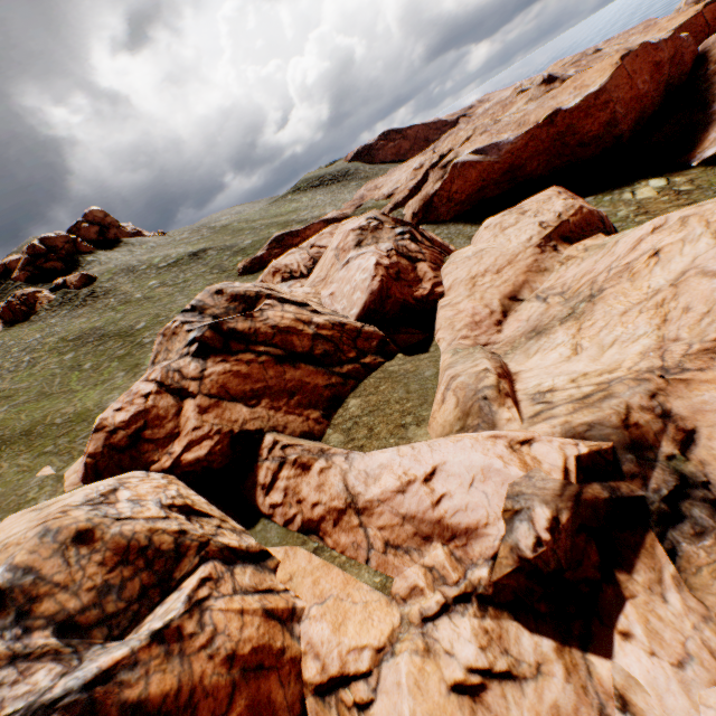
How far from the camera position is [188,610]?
379 inches

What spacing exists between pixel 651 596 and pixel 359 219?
30.6m

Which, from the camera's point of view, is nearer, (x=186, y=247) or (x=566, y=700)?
(x=566, y=700)

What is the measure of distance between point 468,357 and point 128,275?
52815 millimetres

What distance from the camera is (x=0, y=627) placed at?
844cm

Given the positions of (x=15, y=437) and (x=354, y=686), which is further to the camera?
(x=15, y=437)

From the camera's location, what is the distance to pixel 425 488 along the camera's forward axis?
12.8 metres

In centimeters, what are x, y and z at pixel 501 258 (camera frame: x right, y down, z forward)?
(987, -680, 2458)

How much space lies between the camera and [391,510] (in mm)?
13062

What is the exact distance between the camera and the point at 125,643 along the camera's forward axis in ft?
28.0

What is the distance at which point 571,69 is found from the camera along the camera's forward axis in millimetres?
59188

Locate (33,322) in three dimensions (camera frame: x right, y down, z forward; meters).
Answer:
(-42.01, -4.56, 46.28)

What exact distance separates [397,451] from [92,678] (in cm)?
1071

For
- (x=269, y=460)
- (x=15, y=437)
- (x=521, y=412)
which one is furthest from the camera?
(x=15, y=437)

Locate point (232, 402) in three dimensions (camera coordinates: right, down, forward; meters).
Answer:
(-6.22, 2.18, 17.69)

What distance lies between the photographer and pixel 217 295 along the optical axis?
76.3ft

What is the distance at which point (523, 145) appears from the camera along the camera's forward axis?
38.0m

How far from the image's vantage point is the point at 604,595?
9.46 meters

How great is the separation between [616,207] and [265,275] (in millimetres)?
32241

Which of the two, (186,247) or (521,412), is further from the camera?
(186,247)

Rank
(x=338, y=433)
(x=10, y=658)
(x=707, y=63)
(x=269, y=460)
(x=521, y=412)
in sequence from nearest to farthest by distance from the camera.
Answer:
(x=10, y=658) → (x=521, y=412) → (x=269, y=460) → (x=338, y=433) → (x=707, y=63)

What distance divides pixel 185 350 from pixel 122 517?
9962mm

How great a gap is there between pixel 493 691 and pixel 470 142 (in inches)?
1872
